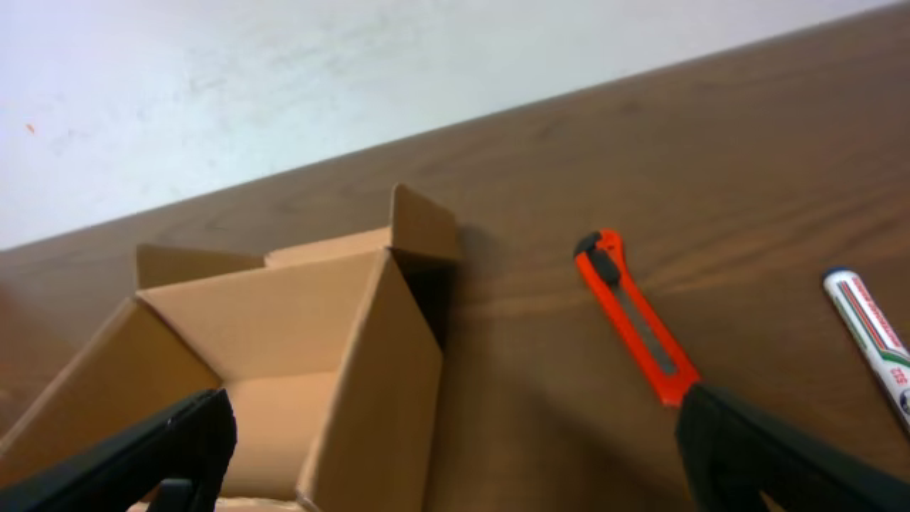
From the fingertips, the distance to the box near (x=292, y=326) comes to 23.9 centimetres.
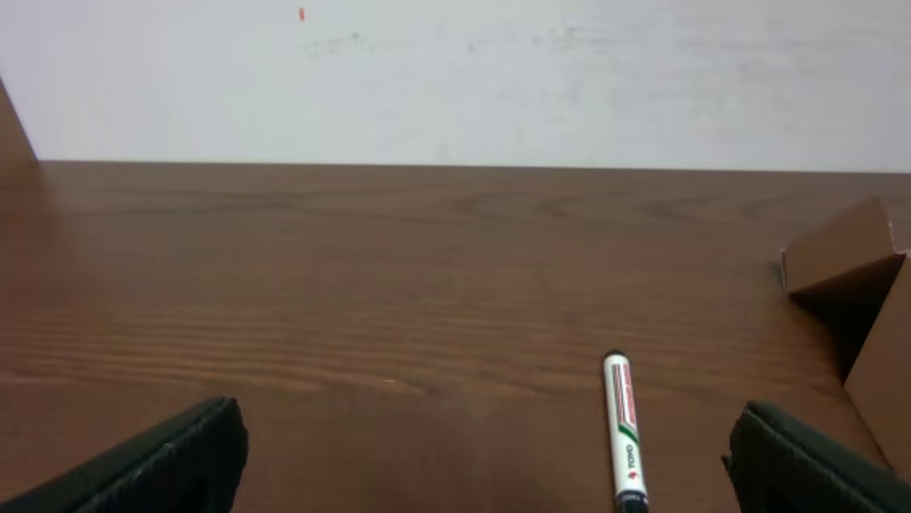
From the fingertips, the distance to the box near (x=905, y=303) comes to 27.9 centimetres.
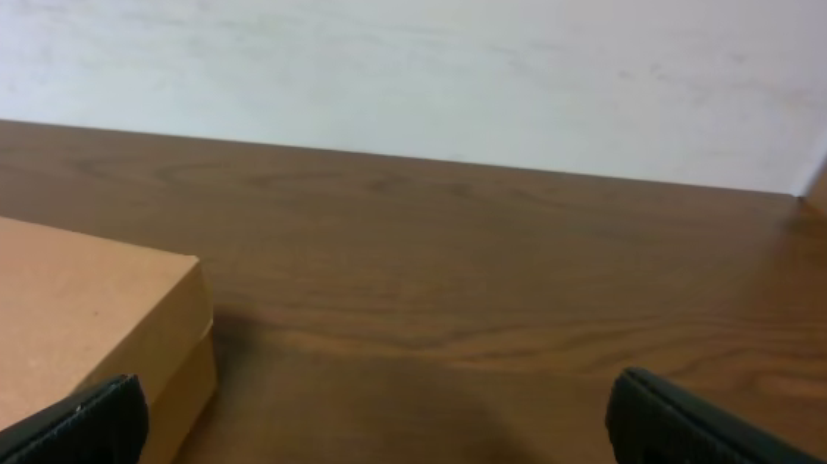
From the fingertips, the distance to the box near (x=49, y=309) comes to 17.1 centimetres.
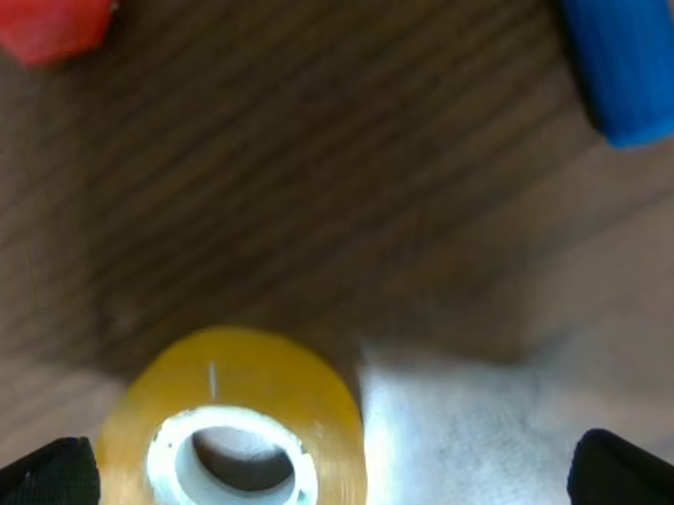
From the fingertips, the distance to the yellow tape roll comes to 2.9 centimetres.
